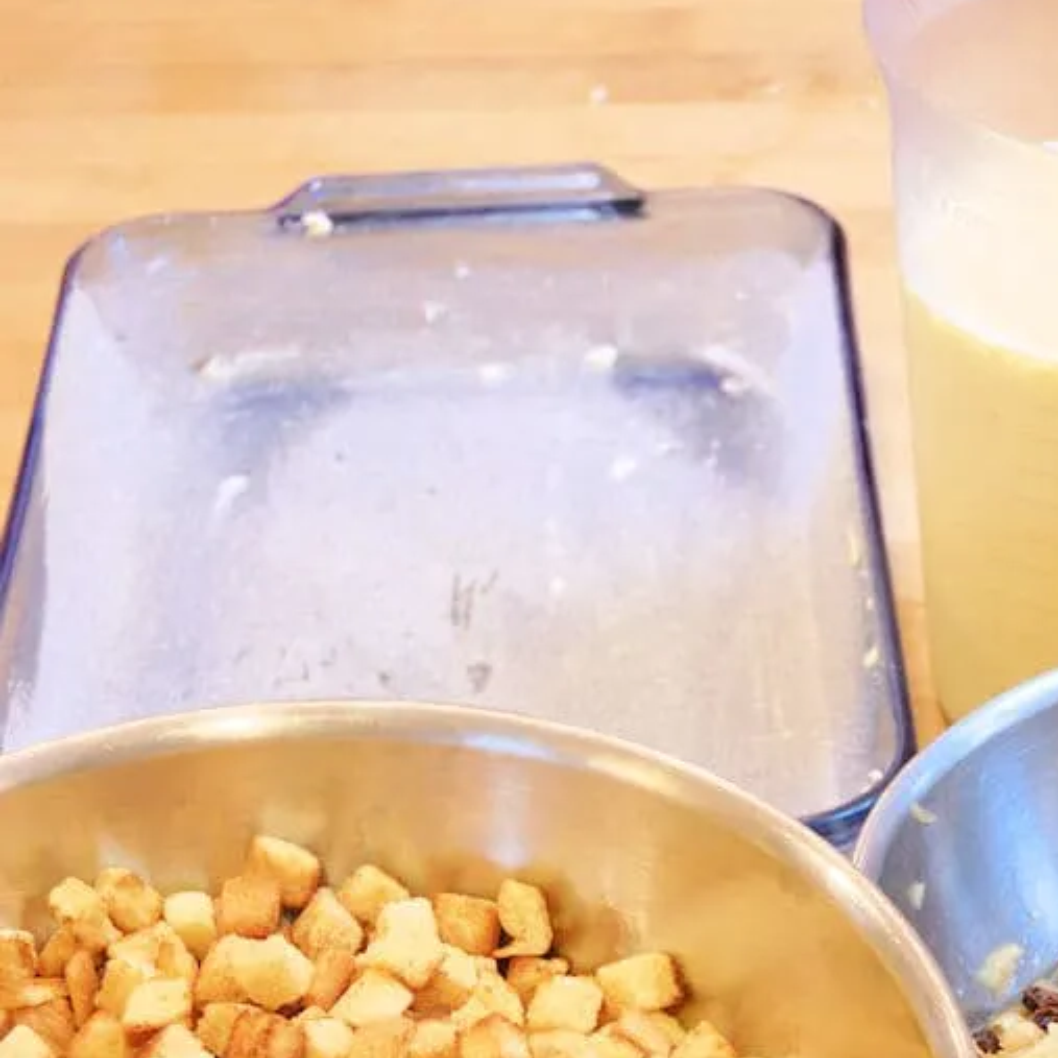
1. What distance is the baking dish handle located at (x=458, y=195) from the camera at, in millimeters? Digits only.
882
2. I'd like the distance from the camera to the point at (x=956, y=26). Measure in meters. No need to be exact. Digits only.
0.74
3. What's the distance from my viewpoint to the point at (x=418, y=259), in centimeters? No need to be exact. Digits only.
89
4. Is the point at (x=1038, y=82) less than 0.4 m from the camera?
No.
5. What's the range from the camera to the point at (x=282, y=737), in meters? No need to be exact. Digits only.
0.64
